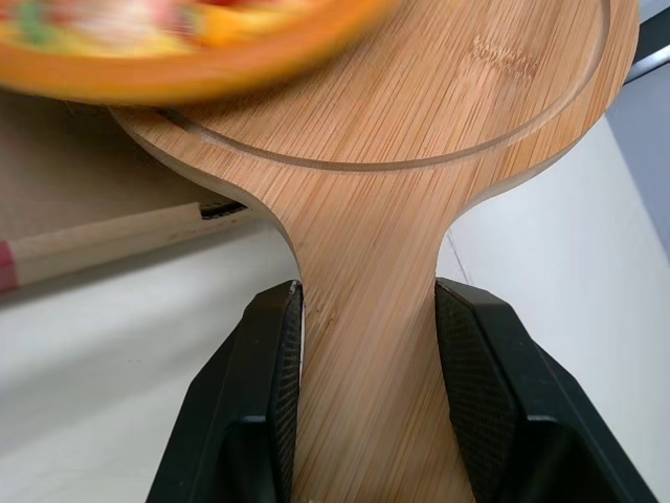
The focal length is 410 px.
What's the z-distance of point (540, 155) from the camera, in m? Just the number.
0.113

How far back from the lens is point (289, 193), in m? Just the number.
0.104

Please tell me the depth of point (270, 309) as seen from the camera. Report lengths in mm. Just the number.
79

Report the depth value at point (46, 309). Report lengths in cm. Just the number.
13.9

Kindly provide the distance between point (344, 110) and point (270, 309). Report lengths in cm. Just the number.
6.3

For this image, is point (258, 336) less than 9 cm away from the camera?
yes

